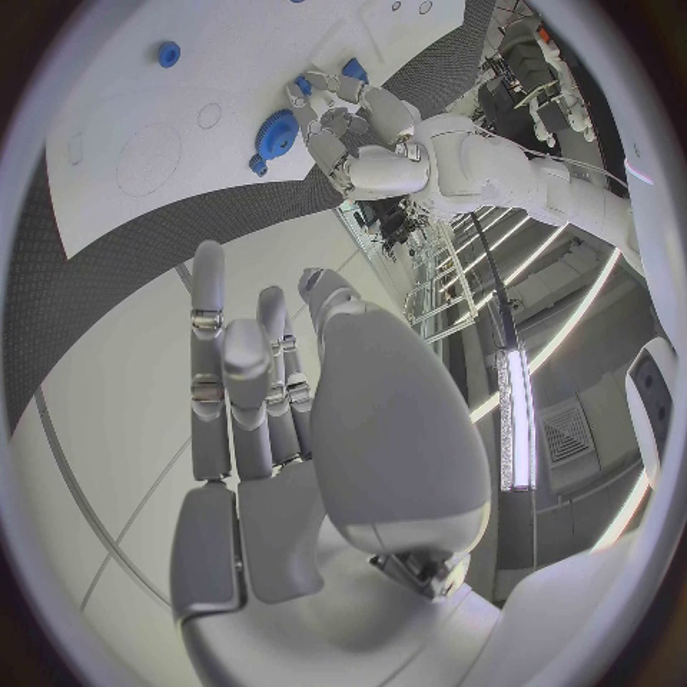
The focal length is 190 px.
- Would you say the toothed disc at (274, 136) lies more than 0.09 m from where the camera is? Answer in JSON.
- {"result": true}
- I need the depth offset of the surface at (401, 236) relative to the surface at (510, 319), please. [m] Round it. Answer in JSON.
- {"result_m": 1.18}
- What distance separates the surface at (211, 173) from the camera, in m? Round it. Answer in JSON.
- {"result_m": 0.17}
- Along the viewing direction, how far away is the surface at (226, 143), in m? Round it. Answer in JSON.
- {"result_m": 0.15}
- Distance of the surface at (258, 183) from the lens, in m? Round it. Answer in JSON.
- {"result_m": 0.26}
